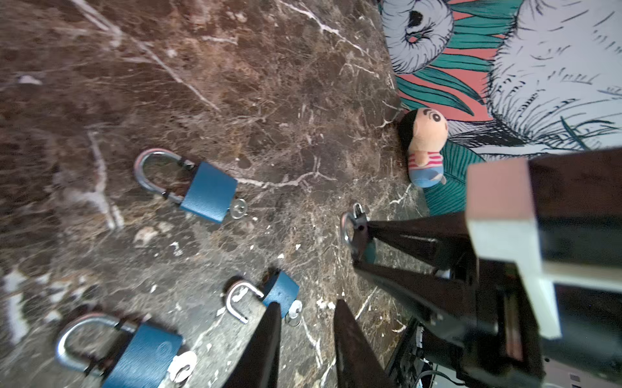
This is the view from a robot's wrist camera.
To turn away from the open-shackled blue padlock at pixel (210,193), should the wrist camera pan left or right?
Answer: Right
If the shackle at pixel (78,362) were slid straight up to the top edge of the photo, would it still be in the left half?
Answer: Yes
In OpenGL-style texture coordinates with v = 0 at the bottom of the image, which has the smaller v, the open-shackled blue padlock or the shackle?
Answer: The shackle
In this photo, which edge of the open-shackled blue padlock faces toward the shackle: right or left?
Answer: Left
